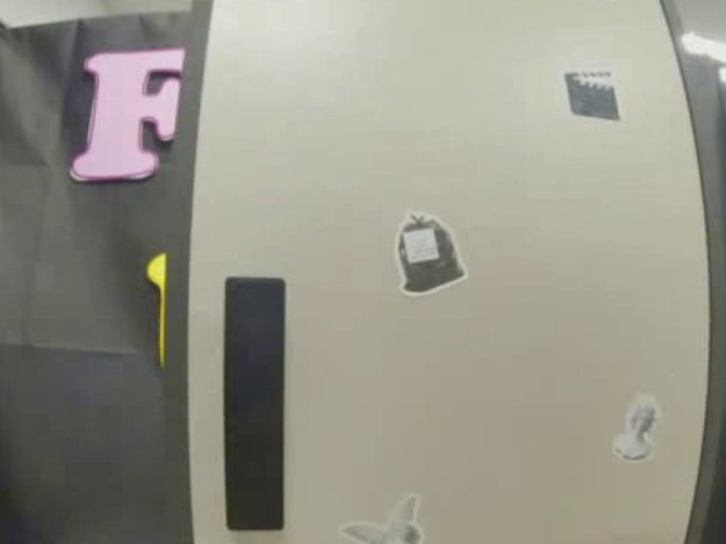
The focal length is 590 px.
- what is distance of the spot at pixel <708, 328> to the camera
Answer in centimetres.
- 38.9 cm.
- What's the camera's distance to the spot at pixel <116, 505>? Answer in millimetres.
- 909 mm.
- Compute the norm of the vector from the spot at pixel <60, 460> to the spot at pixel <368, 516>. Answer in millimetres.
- 823 mm.
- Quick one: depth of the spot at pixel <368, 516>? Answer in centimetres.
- 34.2 cm.
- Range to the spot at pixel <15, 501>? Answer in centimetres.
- 86.2 cm.
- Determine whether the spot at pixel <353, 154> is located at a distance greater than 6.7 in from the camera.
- Yep.
